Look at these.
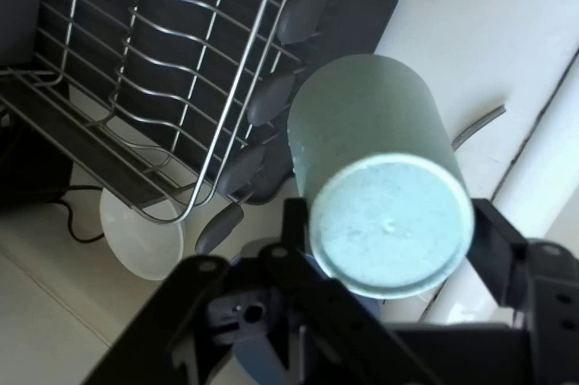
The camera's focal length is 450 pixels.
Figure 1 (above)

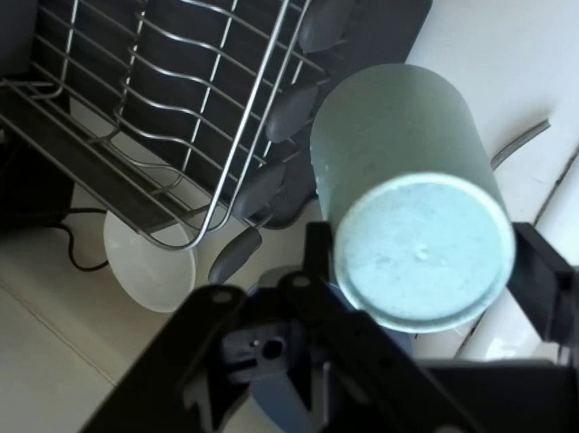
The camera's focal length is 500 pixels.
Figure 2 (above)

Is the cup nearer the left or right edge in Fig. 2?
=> Right.
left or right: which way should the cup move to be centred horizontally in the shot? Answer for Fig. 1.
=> Left.
